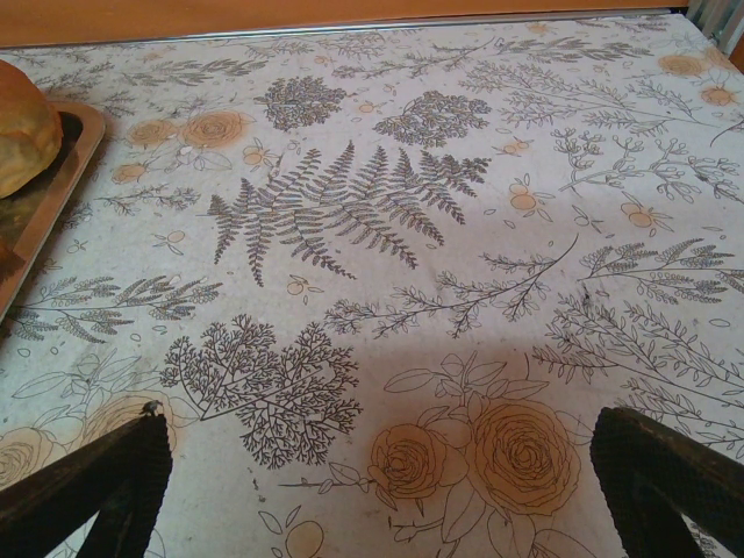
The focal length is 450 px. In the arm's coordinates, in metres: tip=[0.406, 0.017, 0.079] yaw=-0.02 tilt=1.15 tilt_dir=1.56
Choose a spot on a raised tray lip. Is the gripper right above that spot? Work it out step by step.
Raised tray lip: at (58, 174)
Where the gripper would land: (387, 511)
Gap right in the image ≈ -0.173 m
Gap up in the image ≈ 0.163 m
Image right, in the arm's axes = (cos(yaw), sin(yaw)) = (cos(-0.02), sin(-0.02)) = (1.000, -0.020)
Image up, in the arm's axes = (-sin(yaw), cos(yaw)) = (0.020, 1.000)
Move = gap right * image right + gap up * image up = -0.173 * (1.000, -0.020) + 0.163 * (0.020, 1.000) = (-0.170, 0.166) m
Target = tip + move = (0.406, 0.017) + (-0.170, 0.166) = (0.236, 0.183) m
Length of the move = sqrt((-0.170)^2 + 0.166^2) = 0.238 m
Lined up (within 0.02 m)? 0.238 >= 0.02, so no
